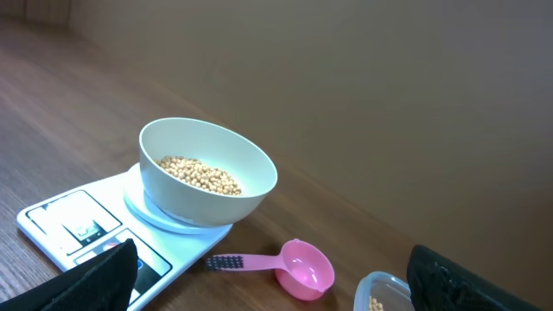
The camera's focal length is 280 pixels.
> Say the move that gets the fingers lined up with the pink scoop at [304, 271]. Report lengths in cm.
3.8 cm to the right, then 21.3 cm down
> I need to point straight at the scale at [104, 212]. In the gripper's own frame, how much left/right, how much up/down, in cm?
17.9 cm to the left, then 10.6 cm down
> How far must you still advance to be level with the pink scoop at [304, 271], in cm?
about 19.2 cm
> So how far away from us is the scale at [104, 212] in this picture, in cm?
about 29.4 cm
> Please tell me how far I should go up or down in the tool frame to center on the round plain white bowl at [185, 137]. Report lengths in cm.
6.9 cm down
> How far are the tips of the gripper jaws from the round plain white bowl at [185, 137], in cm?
about 32.7 cm
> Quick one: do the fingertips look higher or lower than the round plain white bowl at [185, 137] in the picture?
lower
